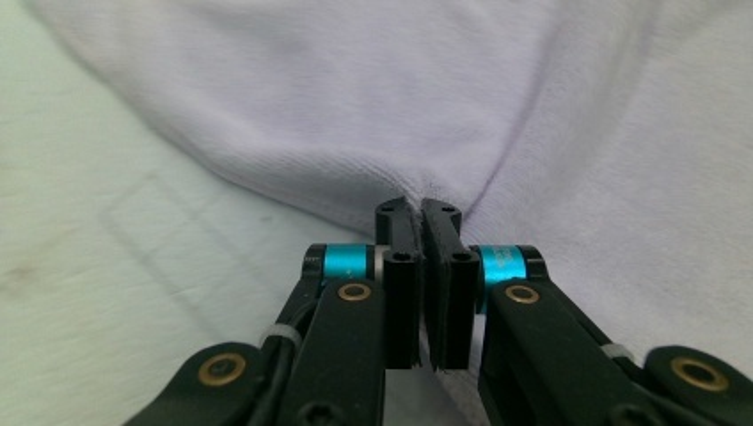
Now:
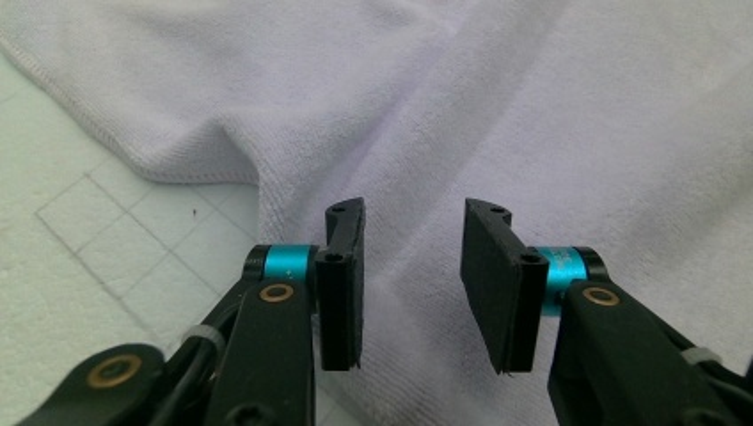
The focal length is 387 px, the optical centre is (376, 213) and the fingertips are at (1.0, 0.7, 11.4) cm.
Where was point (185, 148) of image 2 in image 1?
[259, 150]
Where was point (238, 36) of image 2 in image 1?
[304, 30]
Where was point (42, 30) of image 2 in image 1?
[100, 18]
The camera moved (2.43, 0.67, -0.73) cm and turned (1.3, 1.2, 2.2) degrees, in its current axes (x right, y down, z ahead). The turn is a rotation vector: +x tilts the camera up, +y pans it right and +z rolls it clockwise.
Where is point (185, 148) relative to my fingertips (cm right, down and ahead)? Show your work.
Same point in image 1: (259, 150)
Lens distortion: small
Corrected for the turn = (259, 150) rotated by (-1.3, -1.2, -2.2) degrees = (248, 163)
Disparity in x = 248 - 185 = 63 px
Pixels from centre = 248 - 376 = -128 px
Depth = (focal length * move right - pixels from centre * move ahead) / disparity = (387 * 2.43 - (-128) * (-0.73)) / 63 = (940.41 - 93.44) / 63 = 846.97 / 63 = 13.4 cm
Right of the camera = (x - centre x) * depth / focal length = (185 - 376) * 13.4 / 387 = -6.6 cm
Down from the camera = (y - centre y) * depth / focal length = (148 - 213) * 13.4 / 387 = -2.3 cm
From the fingertips = (right, down, depth) - fingertips = (-6.6, -2.3, 13.4) - (1.0, 0.7, 11.4) = (-7.6, -3.0, 2.0) cm
If I closed now, would that point be between the fingertips? no
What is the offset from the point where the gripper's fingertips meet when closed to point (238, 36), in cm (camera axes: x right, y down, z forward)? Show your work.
Same point in image 1: (304, 30)
Lens distortion: small
Corrected for the turn = (304, 30) rotated by (-1.3, -1.2, -2.2) degrees = (290, 43)
Disparity in x = 290 - 238 = 52 px
Pixels from centre = 290 - 376 = -86 px
Depth = (focal length * move right - pixels from centre * move ahead) / disparity = (387 * 2.43 - (-86) * (-0.73)) / 52 = (940.41 - 62.78) / 52 = 877.63 / 52 = 16.9 cm
Right of the camera = (x - centre x) * depth / focal length = (238 - 376) * 16.9 / 387 = -6.0 cm
Down from the camera = (y - centre y) * depth / focal length = (36 - 213) * 16.9 / 387 = -7.7 cm
From the fingertips = (right, down, depth) - fingertips = (-6.0, -7.7, 16.9) - (1.0, 0.7, 11.4) = (-7.0, -8.4, 5.5) cm
If I closed now, would that point be between the fingertips? no
